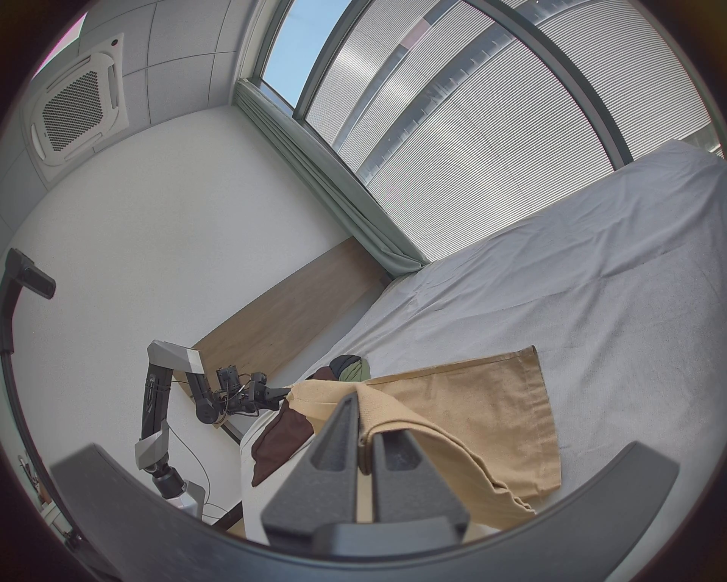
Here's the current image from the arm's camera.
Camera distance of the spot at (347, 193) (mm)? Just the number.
1275

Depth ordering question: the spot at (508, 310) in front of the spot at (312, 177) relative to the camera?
Yes

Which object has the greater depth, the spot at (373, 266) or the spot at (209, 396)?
spot at (373, 266)

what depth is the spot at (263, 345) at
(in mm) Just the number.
970

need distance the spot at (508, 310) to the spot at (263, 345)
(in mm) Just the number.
1074

